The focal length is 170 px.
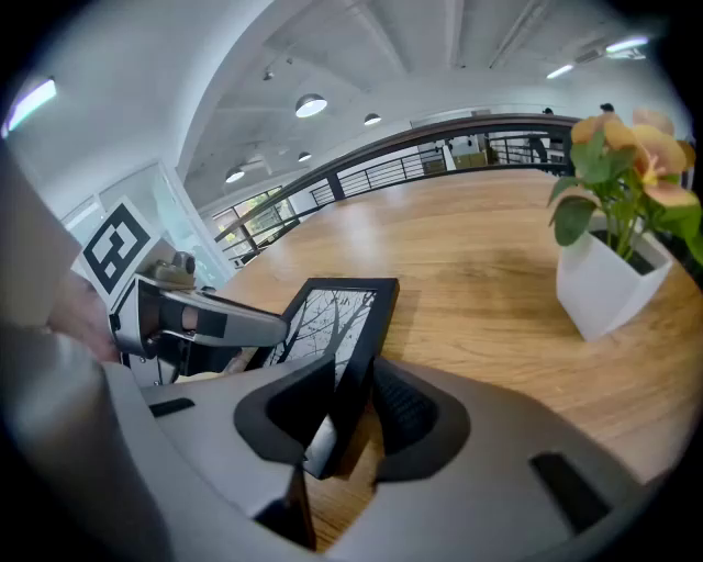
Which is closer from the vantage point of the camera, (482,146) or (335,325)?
(335,325)

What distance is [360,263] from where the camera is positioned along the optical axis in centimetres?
23.7

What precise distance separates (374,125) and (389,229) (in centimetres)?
604.6

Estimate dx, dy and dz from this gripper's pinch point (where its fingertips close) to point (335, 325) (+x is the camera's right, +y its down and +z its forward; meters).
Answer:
(-0.006, -0.012, 0.028)

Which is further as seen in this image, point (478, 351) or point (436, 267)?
point (436, 267)

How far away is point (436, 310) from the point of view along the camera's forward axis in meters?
0.131

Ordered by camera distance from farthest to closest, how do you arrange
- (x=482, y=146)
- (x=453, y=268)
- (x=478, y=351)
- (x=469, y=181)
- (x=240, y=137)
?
(x=482, y=146) > (x=240, y=137) > (x=469, y=181) > (x=453, y=268) > (x=478, y=351)

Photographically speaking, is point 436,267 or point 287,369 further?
point 436,267

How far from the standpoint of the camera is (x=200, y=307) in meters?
0.093

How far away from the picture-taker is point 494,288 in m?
0.122

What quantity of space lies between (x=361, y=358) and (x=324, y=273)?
160 millimetres

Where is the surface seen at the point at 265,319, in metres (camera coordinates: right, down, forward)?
(-0.073, 0.037, 0.128)

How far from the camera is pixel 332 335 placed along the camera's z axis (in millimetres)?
130

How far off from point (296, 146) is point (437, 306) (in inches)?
241.45

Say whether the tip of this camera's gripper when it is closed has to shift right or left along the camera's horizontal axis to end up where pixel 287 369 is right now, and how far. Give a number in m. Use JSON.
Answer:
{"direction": "left", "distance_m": 0.028}

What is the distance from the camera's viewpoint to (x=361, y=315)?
0.434ft

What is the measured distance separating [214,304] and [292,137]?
5837 mm

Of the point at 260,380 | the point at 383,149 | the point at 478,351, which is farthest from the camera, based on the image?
the point at 383,149

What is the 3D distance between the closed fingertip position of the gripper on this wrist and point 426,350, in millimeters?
61

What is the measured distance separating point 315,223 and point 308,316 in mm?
491

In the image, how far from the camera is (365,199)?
62.3 centimetres

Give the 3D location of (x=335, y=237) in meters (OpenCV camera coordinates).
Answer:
(-0.036, -0.089, 0.369)

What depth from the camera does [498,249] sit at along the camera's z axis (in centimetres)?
15.4

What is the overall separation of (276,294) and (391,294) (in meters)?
0.196

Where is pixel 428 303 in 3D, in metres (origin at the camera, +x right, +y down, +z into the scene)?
(0.070, 0.024, 0.140)

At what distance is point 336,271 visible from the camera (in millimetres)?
244

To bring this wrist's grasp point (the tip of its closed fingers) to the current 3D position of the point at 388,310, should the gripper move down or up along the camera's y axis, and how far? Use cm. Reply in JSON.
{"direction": "up", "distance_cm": 2.6}
